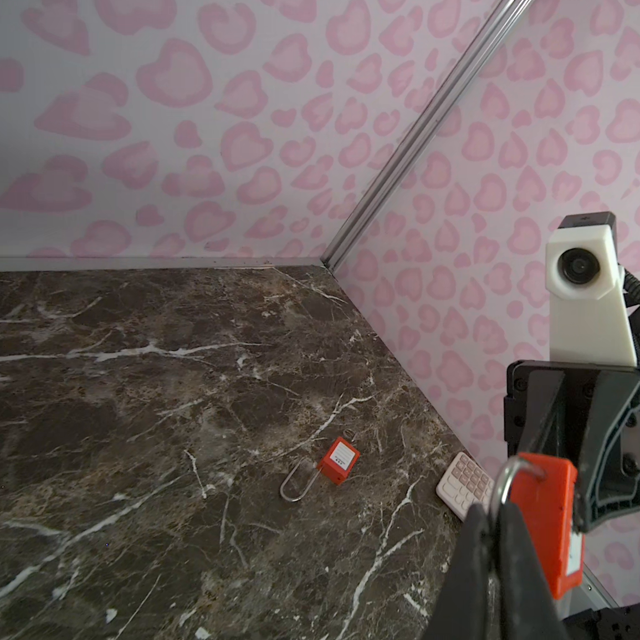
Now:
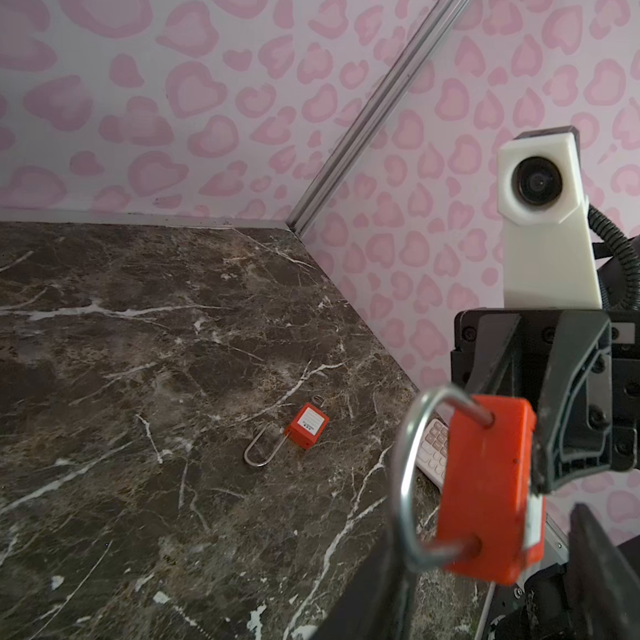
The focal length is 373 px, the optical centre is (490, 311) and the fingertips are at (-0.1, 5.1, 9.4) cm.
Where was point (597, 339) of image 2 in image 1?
[630, 399]
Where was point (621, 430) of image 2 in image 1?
out of view
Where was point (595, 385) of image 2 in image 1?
[628, 437]
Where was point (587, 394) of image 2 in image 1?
[620, 445]
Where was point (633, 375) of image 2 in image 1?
out of view
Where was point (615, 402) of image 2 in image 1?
out of view
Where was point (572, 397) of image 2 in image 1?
[607, 452]
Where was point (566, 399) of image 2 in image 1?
[601, 455]
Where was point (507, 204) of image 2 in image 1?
[553, 281]
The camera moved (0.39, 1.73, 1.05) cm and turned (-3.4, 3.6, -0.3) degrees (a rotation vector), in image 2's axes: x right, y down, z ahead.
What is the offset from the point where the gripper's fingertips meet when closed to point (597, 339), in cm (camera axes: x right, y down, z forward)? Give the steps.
Match in image 1: (630, 399)
Lens distortion: small, but non-square pixels can throw off triangulation
Depth ~ 15.0 cm
Right of the camera = (x - centre x) * depth / focal length = (597 - 490) * 15.0 / 373 = 4.3 cm
Down from the camera = (y - centre y) * depth / focal length = (339 - 311) * 15.0 / 373 = 1.1 cm
Offset = (right, down, depth) - fingertips = (4.3, 1.1, 15.0) - (-0.1, 5.1, 9.4) = (4.4, -4.0, 5.6) cm
Would closing now pinch that exact spot? no
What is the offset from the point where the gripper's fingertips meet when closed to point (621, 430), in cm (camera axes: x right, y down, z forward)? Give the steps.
Match in image 1: out of view, so can't triangulate
Depth ~ 16.8 cm
Right of the camera ~ 5.9 cm
Down from the camera ~ 5.0 cm
Offset = (right, down, depth) - fingertips = (5.9, 5.0, 16.8) - (-0.1, 5.1, 9.4) = (6.0, -0.1, 7.4) cm
Would closing now pinch that exact spot? no
